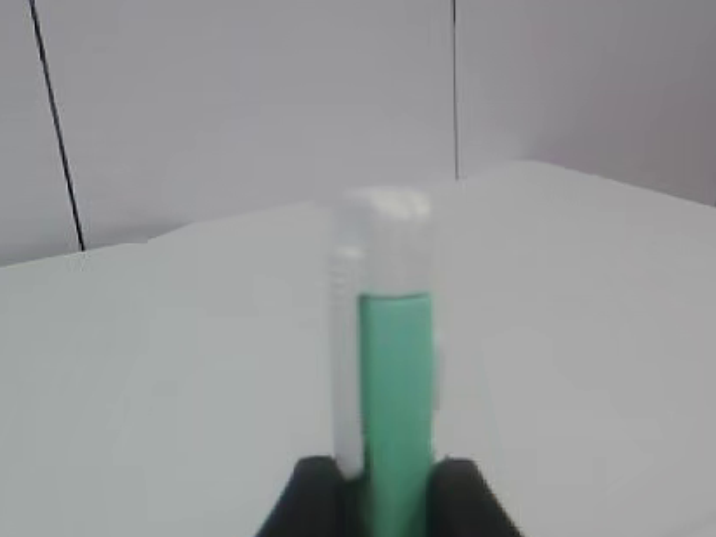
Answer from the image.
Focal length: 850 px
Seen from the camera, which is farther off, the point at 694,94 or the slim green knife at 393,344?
point at 694,94
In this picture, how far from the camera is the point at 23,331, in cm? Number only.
59.2
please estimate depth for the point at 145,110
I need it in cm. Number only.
76.5
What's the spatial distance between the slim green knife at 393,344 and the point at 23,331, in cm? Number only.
53.5
